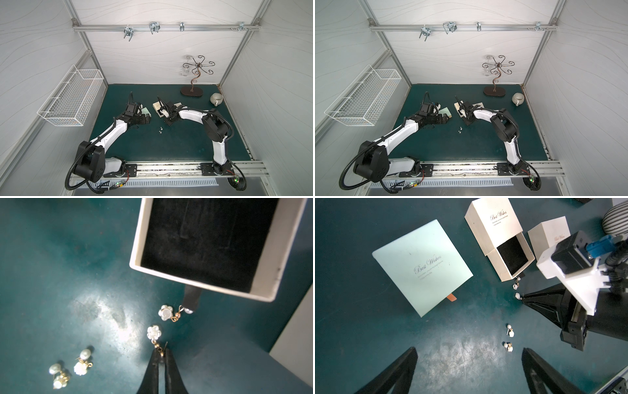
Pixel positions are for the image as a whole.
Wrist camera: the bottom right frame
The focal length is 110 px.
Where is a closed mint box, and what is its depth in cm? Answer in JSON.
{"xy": [421, 266], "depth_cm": 13.8}
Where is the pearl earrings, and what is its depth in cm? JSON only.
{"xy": [511, 333], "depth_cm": 22.2}
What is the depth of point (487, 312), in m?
0.209
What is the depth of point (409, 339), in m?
0.160
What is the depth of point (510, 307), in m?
0.229
